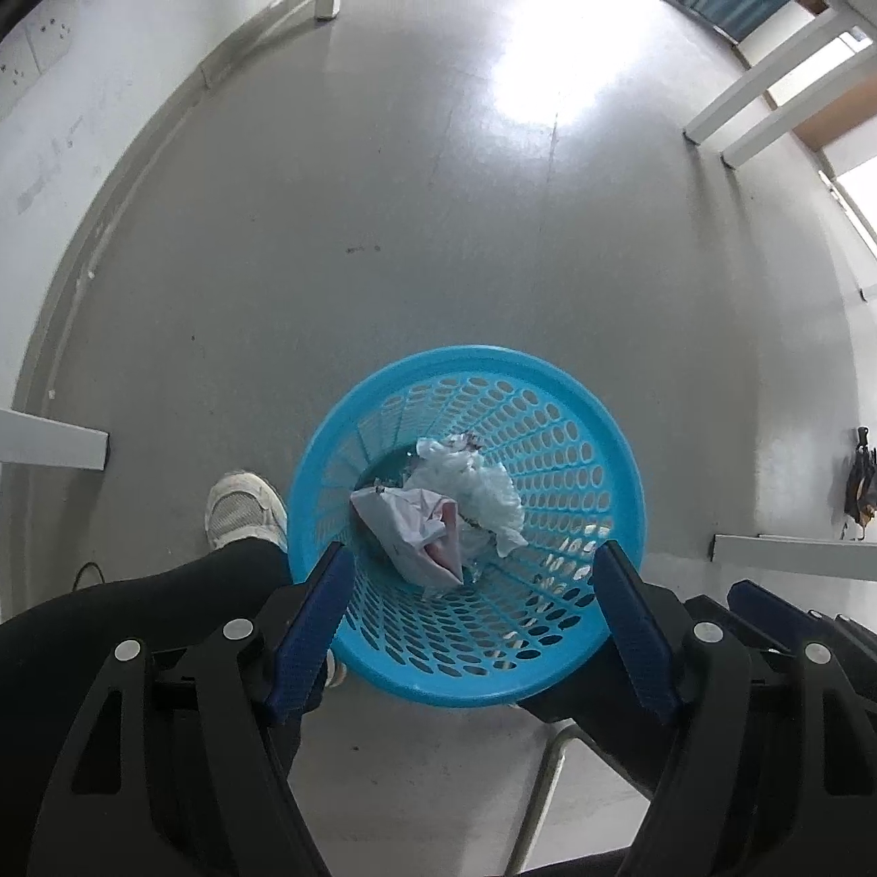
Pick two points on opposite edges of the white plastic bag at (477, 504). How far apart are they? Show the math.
Real size: about 15.3 cm
Edges: (422, 439), (514, 548)
Size in pixels = sqrt((514 - 422)^2 + (548 - 439)^2) = 143 px
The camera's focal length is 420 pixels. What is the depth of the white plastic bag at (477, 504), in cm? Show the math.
Depth = focal length * real size / size in pixels = 420 * 15.3 / 143 = 44.9 cm
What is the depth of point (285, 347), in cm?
47.2
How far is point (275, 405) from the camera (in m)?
0.46
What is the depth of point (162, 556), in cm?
39.8
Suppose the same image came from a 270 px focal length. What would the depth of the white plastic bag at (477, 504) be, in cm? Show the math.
Depth = focal length * real size / size in pixels = 270 * 15.3 / 143 = 28.9 cm
